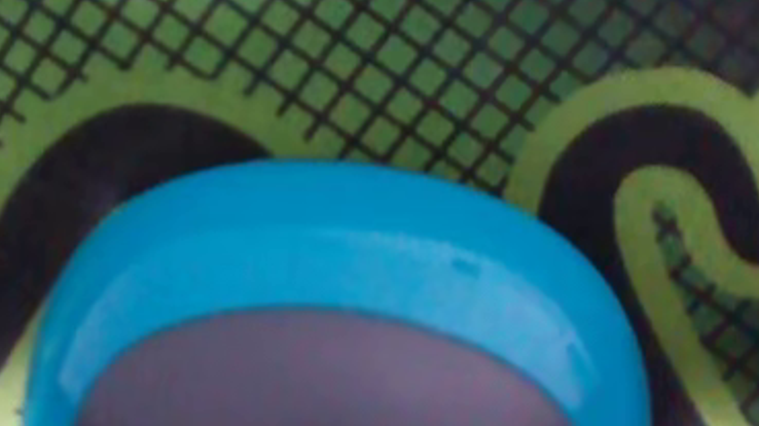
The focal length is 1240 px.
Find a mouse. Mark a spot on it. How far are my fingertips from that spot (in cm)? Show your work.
Where the fingertips would meet: at (255, 413), depth ≈ 12.4 cm
Mouse: at (317, 377), depth ≈ 9.7 cm
Ahead = object depth − fingertip depth = 9.7 − 12.4 = -2.7 cm
Right of the fingertips ≈ 0.4 cm
Down from the fingertips ≈ -0.9 cm
Total distance = √(ahead² + right² + down²) = √((-2.7)² + 0.4² + (-0.9)²) = 2.9 cm
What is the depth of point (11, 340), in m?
0.132
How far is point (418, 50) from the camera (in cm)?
11.7
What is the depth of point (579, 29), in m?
0.115
